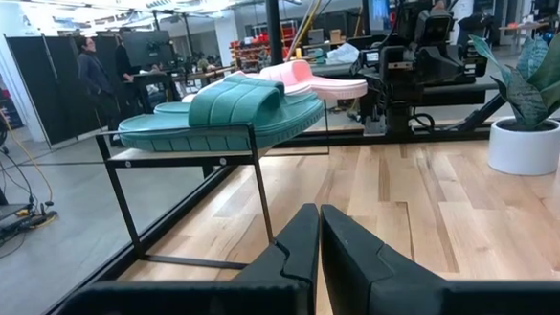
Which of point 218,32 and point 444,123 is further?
point 218,32

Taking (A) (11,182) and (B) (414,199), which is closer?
(B) (414,199)

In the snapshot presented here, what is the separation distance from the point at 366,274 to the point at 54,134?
16.860 feet

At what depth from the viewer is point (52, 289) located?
5.775ft

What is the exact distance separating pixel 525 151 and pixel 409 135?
218mm

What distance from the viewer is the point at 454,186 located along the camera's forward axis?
1.447ft

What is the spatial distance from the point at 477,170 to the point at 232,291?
530mm

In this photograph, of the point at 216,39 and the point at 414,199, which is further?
the point at 216,39

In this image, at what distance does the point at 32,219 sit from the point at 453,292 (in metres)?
3.275

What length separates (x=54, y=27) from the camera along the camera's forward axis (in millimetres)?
4017

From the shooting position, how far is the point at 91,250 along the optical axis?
2.045 meters

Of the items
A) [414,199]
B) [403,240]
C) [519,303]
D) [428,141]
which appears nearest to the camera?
[519,303]

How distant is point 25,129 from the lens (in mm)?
4125

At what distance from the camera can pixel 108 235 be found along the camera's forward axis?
7.202 feet

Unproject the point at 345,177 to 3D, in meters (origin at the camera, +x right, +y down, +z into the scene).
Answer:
(0.113, 0.035, 0.532)

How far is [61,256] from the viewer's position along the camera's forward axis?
205.5 centimetres

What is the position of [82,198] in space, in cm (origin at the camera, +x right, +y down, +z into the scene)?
(-181.9, 38.1, 289.4)

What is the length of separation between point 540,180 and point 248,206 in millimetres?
423

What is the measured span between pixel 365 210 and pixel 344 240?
1.216 feet

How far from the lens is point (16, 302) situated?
1.719m

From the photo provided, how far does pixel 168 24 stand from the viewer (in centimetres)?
426.5

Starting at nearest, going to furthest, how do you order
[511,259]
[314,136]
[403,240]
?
[511,259], [403,240], [314,136]

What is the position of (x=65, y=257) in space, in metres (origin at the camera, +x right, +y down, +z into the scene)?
(-1.393, 0.648, 2.031)
